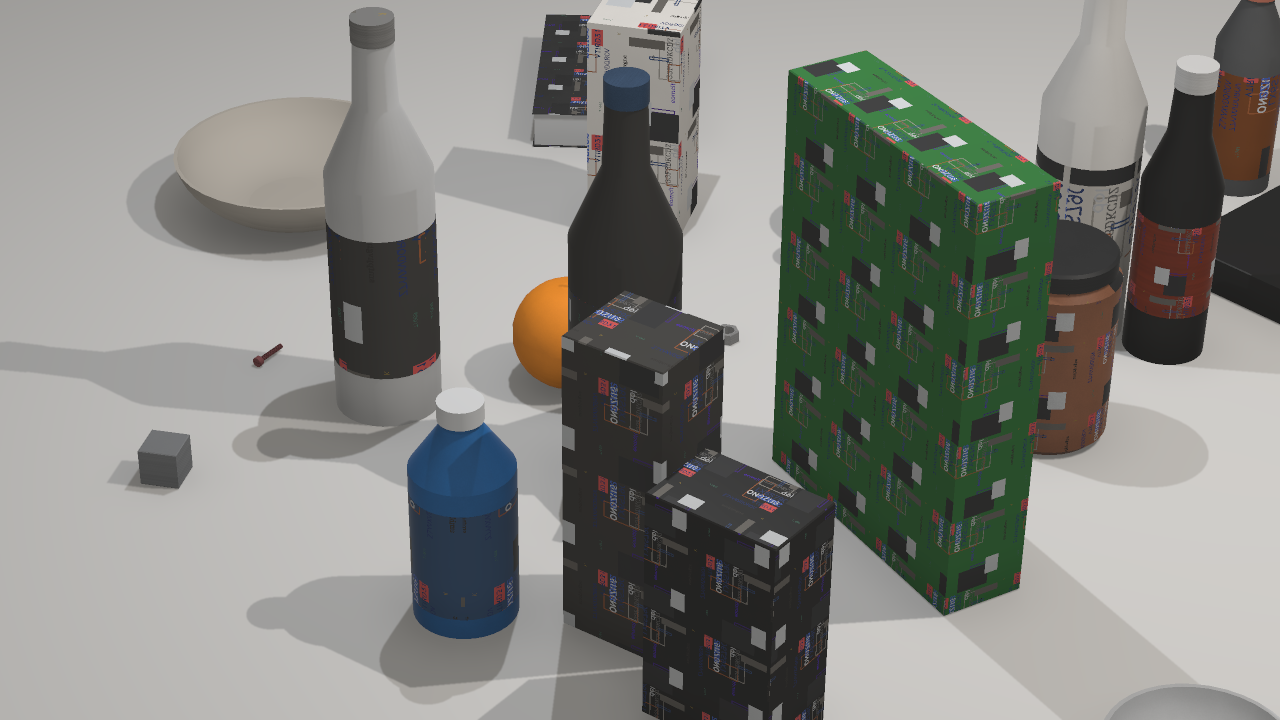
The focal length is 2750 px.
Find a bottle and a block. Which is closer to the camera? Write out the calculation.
Bottle: at (463, 523), depth ≈ 170.0 cm
Block: at (165, 459), depth ≈ 187.4 cm
Depths: 170.0 < 187.4
Closer to the camera: bottle
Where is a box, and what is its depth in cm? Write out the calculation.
Position in the image: (911, 325)
Endpoints: (905, 580), (926, 91)
Span in pixels = √((926 − 905)² + (580 − 91)²) = 489 px
Physical span ≈ 32.1 cm
Distance = focal length × physical span / span in pixels = 2750 × 32.1 / 489 = 180.5 cm
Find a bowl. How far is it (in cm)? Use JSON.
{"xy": [263, 162], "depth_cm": 226.7}
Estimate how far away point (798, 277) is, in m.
1.821
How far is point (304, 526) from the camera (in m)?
1.850
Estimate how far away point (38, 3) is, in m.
2.549
